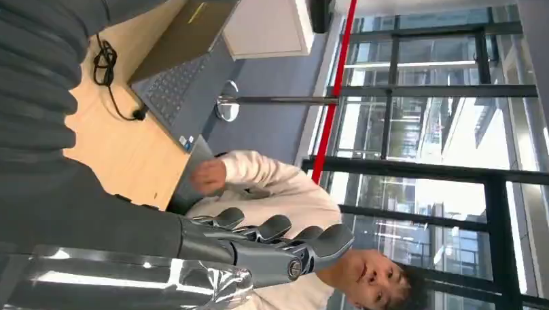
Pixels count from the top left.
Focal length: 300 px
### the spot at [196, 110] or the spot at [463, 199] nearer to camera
spot at [196, 110]

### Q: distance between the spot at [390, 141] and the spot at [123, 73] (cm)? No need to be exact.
401

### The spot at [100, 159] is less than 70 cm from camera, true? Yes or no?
Yes.

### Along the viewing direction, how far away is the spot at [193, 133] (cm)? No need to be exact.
80

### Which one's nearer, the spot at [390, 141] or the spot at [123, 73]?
spot at [123, 73]

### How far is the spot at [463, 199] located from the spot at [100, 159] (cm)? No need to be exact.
391

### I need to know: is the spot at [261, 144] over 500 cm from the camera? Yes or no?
No.

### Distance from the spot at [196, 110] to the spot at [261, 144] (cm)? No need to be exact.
219

